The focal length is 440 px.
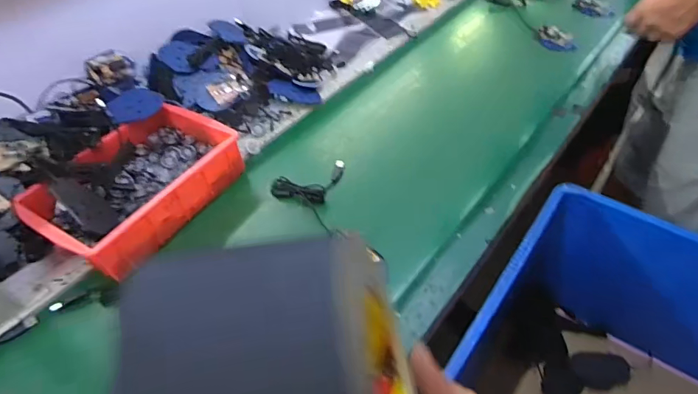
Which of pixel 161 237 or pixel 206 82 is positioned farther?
pixel 206 82

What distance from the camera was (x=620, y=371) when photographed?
2.871 feet

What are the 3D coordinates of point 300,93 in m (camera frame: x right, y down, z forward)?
(-0.101, -0.215, 0.908)

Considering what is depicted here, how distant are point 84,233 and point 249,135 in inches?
13.12

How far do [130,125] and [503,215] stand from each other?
0.657 metres

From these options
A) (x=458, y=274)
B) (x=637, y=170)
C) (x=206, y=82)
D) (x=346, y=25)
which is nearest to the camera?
(x=458, y=274)

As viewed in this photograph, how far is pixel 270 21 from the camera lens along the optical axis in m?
1.161

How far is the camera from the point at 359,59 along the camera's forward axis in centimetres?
101.2

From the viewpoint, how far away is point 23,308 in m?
0.652

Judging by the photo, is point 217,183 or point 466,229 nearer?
point 466,229

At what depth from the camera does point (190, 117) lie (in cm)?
79.7

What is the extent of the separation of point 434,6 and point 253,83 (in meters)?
0.591

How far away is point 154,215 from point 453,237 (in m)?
0.448

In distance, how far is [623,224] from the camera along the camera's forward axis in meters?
0.761

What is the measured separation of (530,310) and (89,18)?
1.071m

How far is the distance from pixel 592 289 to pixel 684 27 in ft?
1.672

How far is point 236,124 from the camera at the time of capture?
0.867m

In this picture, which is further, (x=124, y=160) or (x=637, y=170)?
(x=637, y=170)

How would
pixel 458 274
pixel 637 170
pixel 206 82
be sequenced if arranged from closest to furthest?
pixel 458 274, pixel 206 82, pixel 637 170

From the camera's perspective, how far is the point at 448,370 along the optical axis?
1.935ft

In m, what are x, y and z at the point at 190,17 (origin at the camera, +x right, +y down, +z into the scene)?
(-0.375, -0.426, 1.049)

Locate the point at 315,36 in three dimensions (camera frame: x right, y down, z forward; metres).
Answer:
(-0.085, -0.402, 1.097)

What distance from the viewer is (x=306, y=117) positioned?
35.06 inches
